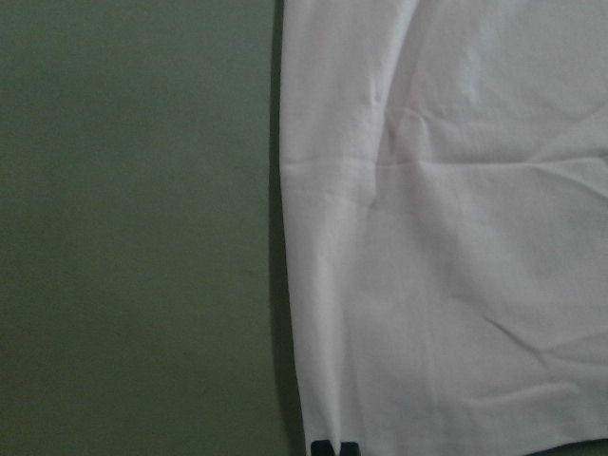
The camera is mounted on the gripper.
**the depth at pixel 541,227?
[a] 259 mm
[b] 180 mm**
[b]

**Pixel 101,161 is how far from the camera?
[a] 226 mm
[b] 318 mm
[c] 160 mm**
[c]

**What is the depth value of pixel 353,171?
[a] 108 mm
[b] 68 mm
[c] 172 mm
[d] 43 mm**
[c]

